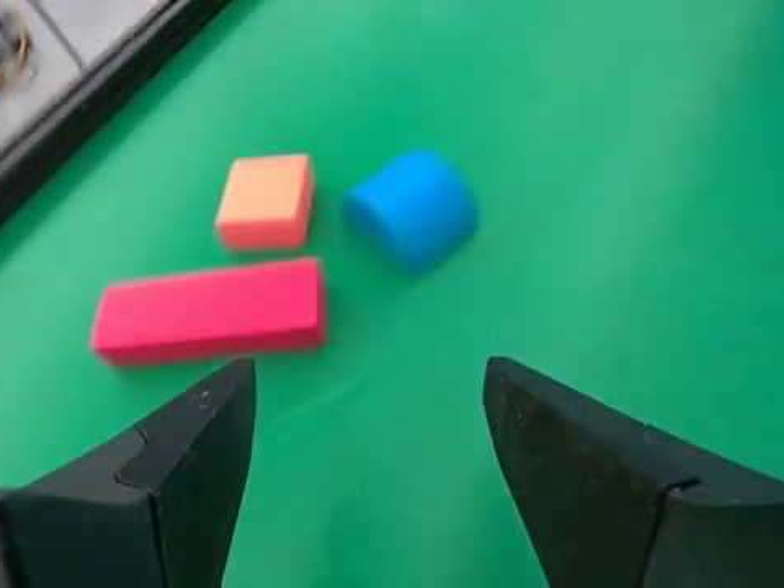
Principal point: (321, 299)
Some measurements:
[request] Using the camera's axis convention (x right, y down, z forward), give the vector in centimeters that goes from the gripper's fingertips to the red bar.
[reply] (-4.5, -1.6, 5.6)
